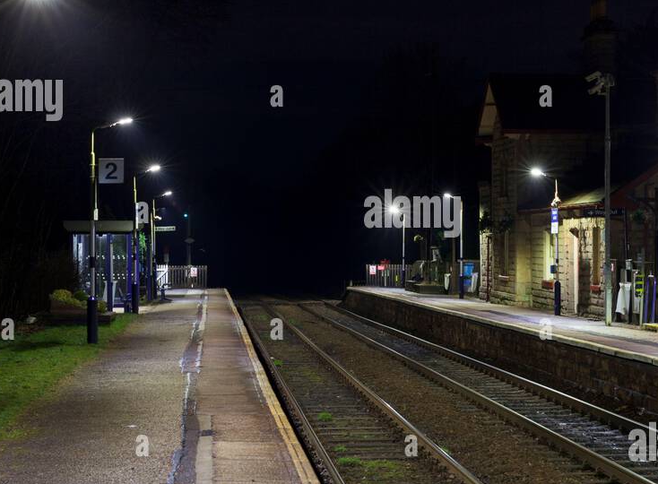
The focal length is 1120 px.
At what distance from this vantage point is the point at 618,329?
28.3m

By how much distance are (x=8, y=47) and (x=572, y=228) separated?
58.7ft

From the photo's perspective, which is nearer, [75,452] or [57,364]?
[75,452]

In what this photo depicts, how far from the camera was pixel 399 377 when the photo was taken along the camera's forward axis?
2375 centimetres

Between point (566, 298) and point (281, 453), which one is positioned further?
point (566, 298)

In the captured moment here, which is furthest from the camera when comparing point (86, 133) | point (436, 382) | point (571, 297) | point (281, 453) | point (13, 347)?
point (86, 133)

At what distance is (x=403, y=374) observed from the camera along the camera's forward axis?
24460 millimetres

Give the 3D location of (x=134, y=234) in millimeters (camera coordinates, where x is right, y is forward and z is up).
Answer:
(-7336, 43046, 283)

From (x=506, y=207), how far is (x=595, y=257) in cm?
1004

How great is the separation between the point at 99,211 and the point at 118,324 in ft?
31.5

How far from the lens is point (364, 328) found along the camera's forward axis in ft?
131

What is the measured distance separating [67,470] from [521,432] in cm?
703

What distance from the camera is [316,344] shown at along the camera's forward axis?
105 feet

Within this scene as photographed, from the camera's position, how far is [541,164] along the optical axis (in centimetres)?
4153

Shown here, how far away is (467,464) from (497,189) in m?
32.6

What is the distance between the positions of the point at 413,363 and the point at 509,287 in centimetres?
1891

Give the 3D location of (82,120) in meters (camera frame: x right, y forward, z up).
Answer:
(-8.01, 37.28, 3.95)

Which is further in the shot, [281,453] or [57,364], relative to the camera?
[57,364]

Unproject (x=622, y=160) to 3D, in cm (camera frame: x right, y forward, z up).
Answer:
(997, 3755, 276)

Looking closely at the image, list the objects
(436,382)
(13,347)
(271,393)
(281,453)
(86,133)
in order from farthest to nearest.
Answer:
(86,133)
(13,347)
(436,382)
(271,393)
(281,453)

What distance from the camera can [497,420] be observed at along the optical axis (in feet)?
56.6

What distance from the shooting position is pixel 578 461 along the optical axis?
1368 centimetres

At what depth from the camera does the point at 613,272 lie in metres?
32.6
